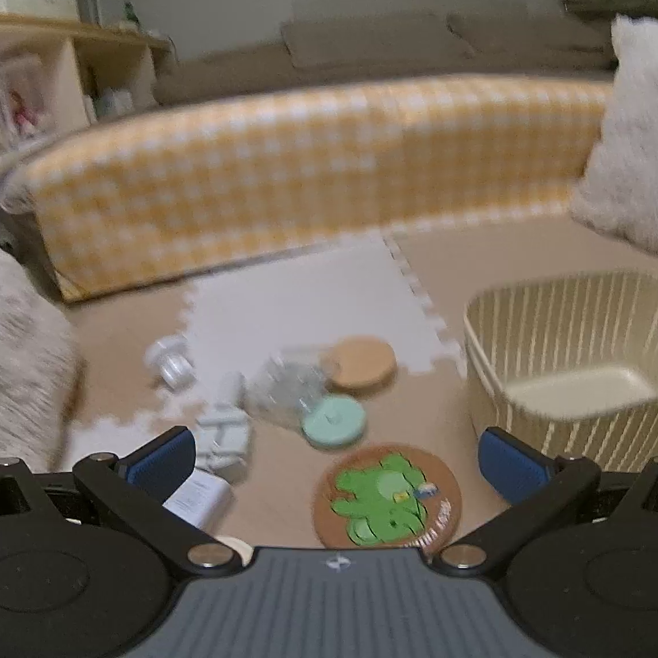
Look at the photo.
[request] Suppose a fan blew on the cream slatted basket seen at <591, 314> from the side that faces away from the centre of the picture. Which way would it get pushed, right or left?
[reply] left
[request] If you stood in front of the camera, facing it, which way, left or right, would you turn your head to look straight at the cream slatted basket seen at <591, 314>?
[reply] left
